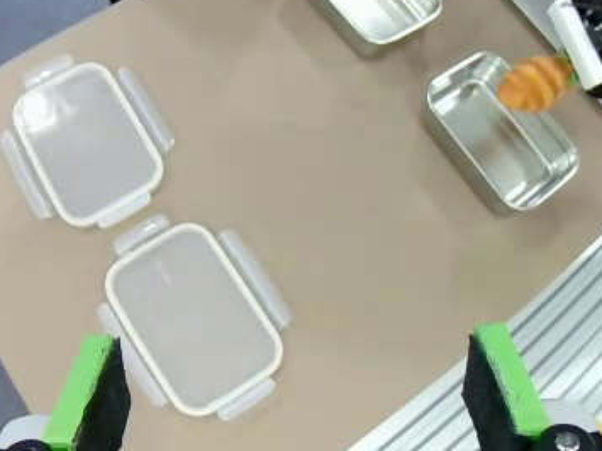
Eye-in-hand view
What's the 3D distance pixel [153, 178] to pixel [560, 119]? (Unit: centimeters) It comes to 52.5 cm.
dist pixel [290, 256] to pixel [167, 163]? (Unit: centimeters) I'd say 17.4 cm.
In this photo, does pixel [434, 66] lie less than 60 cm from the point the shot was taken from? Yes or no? no
